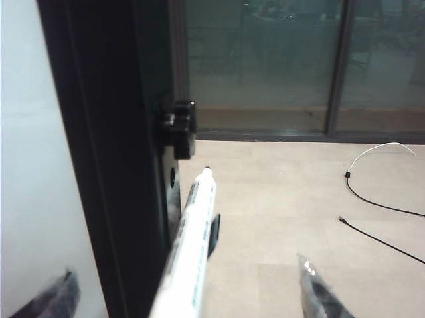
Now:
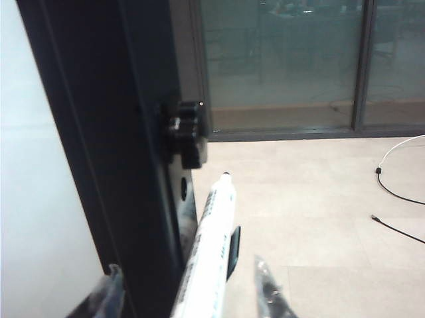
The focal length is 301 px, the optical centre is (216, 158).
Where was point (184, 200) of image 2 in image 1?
[172, 188]
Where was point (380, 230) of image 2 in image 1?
[346, 231]
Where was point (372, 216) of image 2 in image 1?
[340, 218]
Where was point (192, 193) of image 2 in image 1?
[178, 182]
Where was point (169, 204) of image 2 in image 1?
[161, 190]
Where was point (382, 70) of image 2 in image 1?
[355, 79]
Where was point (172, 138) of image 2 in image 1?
[167, 132]
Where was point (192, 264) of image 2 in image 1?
[177, 243]
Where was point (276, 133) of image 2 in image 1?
[253, 134]
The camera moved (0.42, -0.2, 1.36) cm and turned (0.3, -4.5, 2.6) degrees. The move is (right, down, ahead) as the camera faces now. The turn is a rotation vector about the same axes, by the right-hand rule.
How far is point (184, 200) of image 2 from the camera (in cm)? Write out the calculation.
Same point in image 1: (172, 188)
Lens distortion: small
Corrected for the turn = (172, 188) rotated by (-0.3, 4.5, -2.6) degrees = (197, 191)
Shift in x = 197 − 184 = 13 px
Pixels from centre = 197 − 216 = -19 px
Depth = (focal length × move right − pixels from centre × move ahead) ÷ shift = (301 × 0.42 − (-19) × 1.36) ÷ 13 = (126.42 − (-25.84)) ÷ 13 = 152.26 ÷ 13 = 11.7 cm
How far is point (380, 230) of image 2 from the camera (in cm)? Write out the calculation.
Same point in image 1: (346, 231)
Lens distortion: small
Corrected for the turn = (346, 231) rotated by (-0.3, 4.5, -2.6) degrees = (379, 229)
Shift in x = 379 − 380 = -1 px, too small to triangulate
Depth by eye ≈ 131.2 cm
